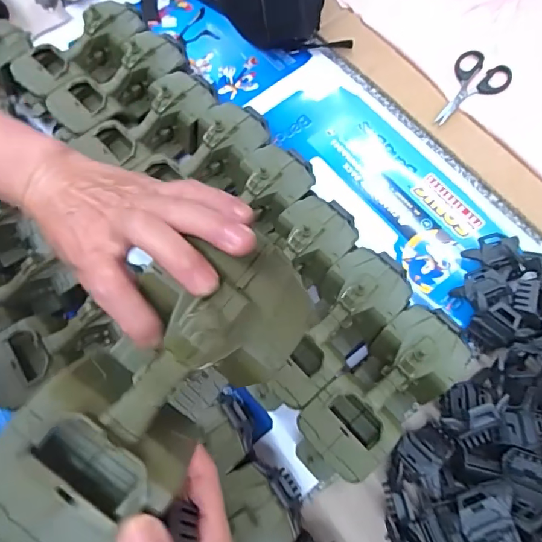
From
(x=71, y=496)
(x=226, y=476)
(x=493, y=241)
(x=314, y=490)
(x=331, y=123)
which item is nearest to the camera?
(x=71, y=496)

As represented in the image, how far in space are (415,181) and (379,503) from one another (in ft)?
1.199

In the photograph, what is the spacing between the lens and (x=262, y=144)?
1.769 feet

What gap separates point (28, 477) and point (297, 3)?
58.1 cm

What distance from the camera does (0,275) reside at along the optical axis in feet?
1.725

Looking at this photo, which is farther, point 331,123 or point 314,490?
point 331,123

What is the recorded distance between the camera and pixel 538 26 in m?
0.648

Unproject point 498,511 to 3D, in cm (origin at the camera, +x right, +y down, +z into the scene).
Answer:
(19.3, 20.4, 40.4)

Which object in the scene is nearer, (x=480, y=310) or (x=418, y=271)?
(x=480, y=310)

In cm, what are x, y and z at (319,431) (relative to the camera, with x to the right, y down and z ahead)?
(4.3, 14.4, 42.5)

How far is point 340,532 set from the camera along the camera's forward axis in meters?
0.446

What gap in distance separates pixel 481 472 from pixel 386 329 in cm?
15.4

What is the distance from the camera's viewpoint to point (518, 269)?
0.512 m

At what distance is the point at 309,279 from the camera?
50.8cm

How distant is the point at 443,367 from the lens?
434mm

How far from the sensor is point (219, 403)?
0.441 m

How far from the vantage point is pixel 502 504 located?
1.333 feet

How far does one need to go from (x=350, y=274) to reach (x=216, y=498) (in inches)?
10.63

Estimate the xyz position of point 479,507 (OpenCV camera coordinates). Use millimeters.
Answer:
(179, 203, 409)

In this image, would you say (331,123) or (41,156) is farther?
(331,123)

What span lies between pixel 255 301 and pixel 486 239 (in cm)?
39.6

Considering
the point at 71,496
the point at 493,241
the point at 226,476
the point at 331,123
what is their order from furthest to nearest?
the point at 331,123 → the point at 493,241 → the point at 226,476 → the point at 71,496

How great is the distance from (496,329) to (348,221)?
0.186m
